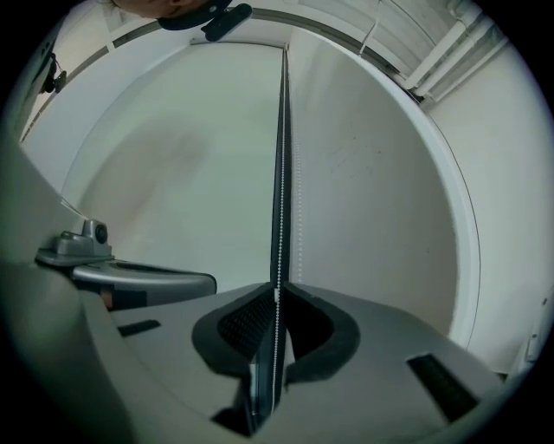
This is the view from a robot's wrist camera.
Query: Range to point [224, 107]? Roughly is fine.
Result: 27 cm or so.
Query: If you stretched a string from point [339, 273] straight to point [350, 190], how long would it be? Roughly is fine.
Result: I get 7 cm.
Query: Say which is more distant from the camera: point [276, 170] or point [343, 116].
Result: I think point [276, 170].
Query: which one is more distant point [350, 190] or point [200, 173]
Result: point [200, 173]
